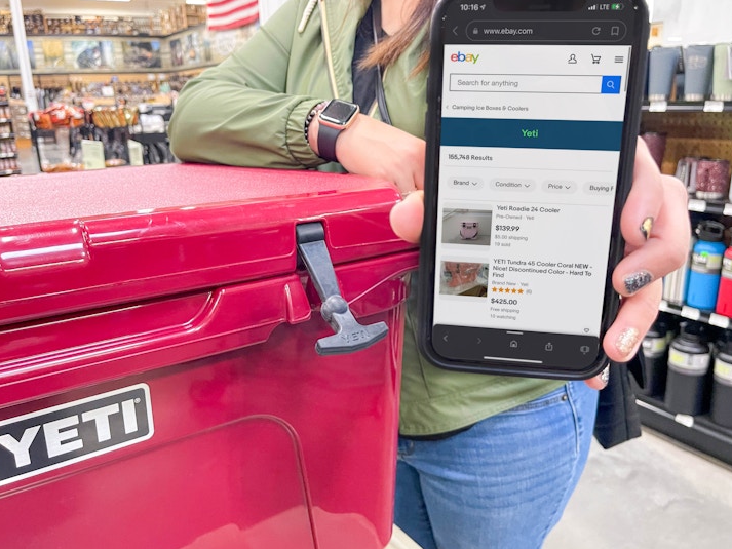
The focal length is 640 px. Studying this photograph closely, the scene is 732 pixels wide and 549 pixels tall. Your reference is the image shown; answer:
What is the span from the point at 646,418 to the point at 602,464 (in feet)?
1.20

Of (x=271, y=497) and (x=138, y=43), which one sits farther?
(x=138, y=43)

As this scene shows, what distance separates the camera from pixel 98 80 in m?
7.16

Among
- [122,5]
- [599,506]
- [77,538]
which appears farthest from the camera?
[122,5]

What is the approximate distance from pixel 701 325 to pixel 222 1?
275 cm

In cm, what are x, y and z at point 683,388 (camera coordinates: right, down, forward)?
(120, 43, 245)

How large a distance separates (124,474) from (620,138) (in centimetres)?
40

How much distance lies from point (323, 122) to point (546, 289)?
253 millimetres

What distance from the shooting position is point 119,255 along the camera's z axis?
348 mm

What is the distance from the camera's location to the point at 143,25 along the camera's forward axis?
7.61m

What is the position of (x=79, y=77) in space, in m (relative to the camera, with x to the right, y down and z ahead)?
(-3.20, -2.20, 7.06)

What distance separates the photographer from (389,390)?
51cm

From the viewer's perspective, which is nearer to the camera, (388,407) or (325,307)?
(325,307)

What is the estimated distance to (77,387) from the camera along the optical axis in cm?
35

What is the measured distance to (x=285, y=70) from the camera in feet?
2.50

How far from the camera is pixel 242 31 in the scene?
10.9 ft

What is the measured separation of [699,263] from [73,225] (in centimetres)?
246

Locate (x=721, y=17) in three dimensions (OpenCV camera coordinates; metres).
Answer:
(1.44, -1.04, 2.63)

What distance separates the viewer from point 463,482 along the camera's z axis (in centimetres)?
65

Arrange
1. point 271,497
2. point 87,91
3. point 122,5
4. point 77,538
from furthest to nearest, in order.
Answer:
point 122,5, point 87,91, point 271,497, point 77,538

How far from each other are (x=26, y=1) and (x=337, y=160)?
8894 millimetres

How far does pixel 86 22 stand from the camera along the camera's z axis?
714 cm

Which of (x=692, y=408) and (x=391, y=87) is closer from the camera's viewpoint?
(x=391, y=87)
